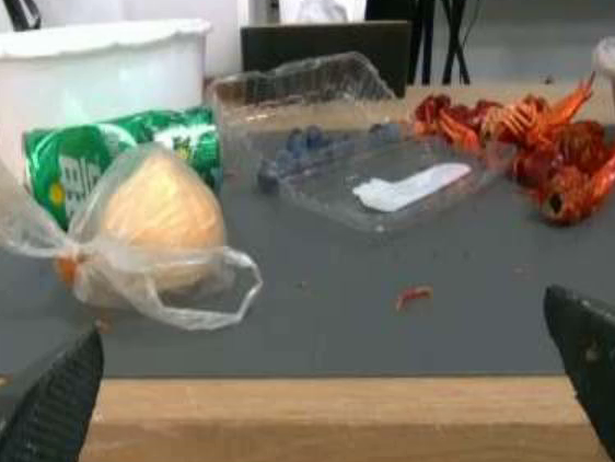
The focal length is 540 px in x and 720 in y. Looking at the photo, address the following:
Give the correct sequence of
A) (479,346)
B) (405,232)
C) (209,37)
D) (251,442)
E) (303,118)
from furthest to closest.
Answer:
1. (209,37)
2. (303,118)
3. (405,232)
4. (479,346)
5. (251,442)

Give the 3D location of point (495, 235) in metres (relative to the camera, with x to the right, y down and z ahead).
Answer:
(0.130, 0.003, 0.378)

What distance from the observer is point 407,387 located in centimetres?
24.5

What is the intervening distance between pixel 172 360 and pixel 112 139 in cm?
17.7

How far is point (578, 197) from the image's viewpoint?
1.273 feet

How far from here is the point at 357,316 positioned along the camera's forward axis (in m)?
0.292

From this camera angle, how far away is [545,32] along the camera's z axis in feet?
8.856

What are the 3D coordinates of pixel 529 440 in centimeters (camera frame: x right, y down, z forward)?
(9.4, 6.7, 22.8)

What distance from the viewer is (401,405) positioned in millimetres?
234

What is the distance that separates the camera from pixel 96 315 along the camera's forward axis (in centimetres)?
29.4

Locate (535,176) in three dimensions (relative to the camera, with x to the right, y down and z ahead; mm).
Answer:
(188, -33, 453)

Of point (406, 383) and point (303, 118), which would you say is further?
point (303, 118)

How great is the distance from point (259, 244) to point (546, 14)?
2706 mm

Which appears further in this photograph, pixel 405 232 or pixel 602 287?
pixel 405 232

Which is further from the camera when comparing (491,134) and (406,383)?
(491,134)

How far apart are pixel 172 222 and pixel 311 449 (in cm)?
12.8

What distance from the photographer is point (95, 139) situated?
381mm

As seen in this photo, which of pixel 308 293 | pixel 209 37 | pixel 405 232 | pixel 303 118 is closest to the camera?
pixel 308 293

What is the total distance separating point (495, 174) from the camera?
0.458 m

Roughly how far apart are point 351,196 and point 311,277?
118 millimetres

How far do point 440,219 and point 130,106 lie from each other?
262mm

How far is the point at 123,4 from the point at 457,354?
2.364 ft

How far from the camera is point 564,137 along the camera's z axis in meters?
0.479
